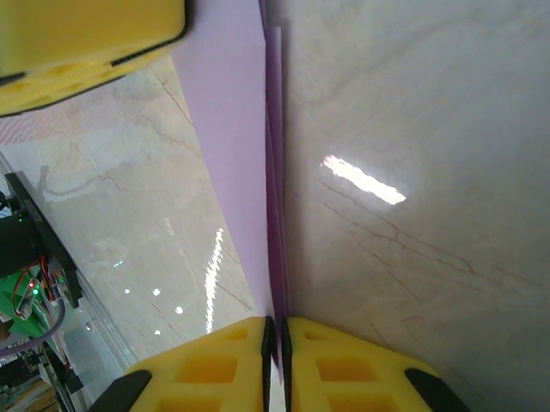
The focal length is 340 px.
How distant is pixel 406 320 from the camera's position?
67 millimetres

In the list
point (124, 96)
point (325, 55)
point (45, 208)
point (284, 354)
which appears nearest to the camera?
point (325, 55)

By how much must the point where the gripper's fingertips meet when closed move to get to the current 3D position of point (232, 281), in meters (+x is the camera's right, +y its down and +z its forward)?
(-0.014, -0.010, 0.020)

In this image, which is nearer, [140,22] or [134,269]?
[140,22]

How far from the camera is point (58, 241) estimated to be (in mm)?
344

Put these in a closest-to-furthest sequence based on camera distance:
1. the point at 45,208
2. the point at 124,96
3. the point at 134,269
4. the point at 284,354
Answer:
the point at 284,354
the point at 124,96
the point at 134,269
the point at 45,208

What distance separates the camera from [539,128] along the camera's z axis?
42mm

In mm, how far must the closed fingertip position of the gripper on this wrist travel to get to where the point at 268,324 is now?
8

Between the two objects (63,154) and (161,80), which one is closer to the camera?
(161,80)

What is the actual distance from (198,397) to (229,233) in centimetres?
5.2

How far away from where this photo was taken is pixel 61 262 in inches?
12.81

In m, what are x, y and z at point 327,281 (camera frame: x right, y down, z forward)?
(0.013, 0.017, 0.080)

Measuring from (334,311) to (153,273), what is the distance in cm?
11.3

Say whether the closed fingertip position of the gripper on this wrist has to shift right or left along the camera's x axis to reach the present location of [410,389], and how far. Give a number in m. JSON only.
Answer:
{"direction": "right", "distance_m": 0.022}

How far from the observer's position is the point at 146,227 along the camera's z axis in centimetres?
15.3

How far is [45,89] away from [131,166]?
66mm

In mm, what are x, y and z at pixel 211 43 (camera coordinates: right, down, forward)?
(-14, -38, 78)

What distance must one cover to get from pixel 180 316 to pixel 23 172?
31.8 cm

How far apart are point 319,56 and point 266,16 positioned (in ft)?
0.05

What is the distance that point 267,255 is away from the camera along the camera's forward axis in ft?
0.30

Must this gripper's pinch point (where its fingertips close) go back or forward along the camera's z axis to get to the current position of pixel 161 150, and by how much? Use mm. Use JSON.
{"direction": "forward", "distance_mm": 25}

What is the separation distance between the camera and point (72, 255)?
0.31 metres

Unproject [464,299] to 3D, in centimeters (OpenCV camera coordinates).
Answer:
(3.3, 1.6, 5.7)

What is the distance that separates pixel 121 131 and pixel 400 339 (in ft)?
0.41

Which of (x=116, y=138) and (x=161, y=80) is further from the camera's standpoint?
(x=116, y=138)

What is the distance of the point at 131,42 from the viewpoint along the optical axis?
6.8 cm

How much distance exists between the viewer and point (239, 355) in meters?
0.07
